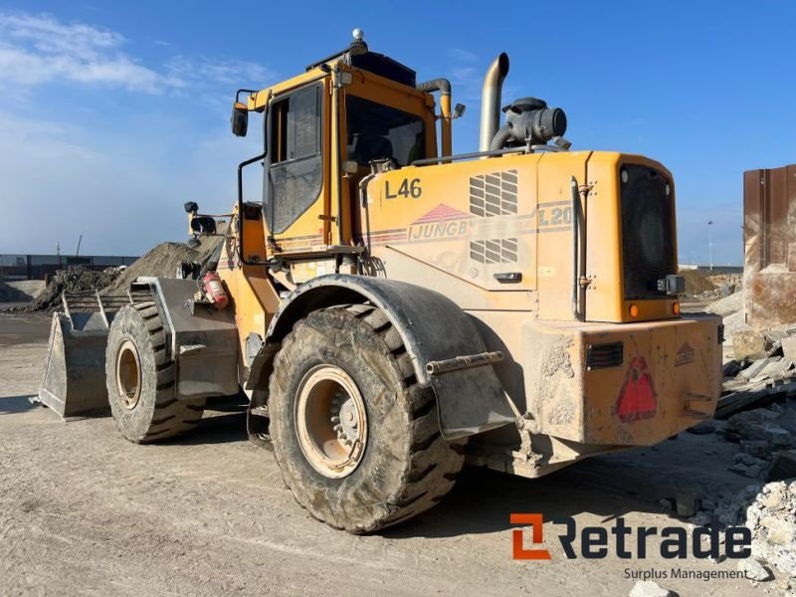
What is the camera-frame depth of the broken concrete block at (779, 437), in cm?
598.4
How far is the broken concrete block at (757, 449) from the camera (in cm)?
586.5
